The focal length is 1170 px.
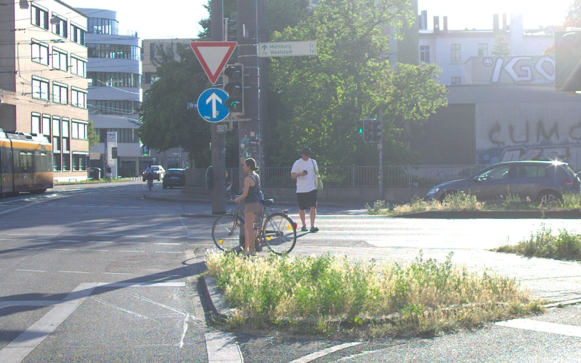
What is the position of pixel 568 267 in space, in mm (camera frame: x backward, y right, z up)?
(-16175, 3852, -1182)

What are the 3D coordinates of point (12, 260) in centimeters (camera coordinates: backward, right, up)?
(-1793, -428, -120)

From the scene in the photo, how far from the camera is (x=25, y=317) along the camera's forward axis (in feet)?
35.9

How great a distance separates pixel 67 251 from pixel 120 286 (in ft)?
19.0

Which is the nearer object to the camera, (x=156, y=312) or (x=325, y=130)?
(x=156, y=312)

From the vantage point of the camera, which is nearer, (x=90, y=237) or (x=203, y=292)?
(x=203, y=292)

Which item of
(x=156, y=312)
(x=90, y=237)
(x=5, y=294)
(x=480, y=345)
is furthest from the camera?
(x=90, y=237)

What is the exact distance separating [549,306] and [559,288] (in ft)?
5.82

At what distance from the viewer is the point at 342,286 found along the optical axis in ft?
36.4

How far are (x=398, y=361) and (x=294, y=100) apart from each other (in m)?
39.5

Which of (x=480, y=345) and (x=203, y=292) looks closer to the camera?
(x=480, y=345)

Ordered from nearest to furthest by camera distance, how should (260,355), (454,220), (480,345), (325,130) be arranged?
1. (260,355)
2. (480,345)
3. (454,220)
4. (325,130)

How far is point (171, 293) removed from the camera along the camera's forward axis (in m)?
13.4

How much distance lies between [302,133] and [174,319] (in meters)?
37.4

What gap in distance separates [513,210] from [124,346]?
19.9 m

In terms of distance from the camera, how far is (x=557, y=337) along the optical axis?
393 inches

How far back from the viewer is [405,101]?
47852 millimetres

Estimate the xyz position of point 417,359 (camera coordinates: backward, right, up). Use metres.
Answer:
(-8.78, 0.96, -1.33)

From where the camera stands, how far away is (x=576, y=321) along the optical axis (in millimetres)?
11080

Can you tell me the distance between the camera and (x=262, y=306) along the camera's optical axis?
10.4m

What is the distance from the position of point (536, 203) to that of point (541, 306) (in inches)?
772

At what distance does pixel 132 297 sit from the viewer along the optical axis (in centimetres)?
1298

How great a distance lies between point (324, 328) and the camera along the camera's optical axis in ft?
33.3
